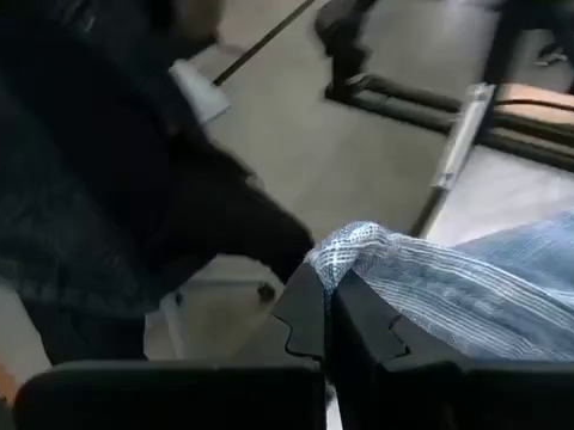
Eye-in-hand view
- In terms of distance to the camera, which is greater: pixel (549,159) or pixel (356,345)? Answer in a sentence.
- Pixel (549,159) is the farther one.
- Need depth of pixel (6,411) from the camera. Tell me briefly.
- Approximately 1293 millimetres.
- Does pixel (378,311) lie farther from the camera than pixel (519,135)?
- No
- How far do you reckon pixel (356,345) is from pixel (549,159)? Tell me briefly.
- 663 millimetres or so.
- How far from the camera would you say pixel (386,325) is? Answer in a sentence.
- I'd estimate 69 millimetres.
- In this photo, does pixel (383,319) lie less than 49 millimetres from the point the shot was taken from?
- No
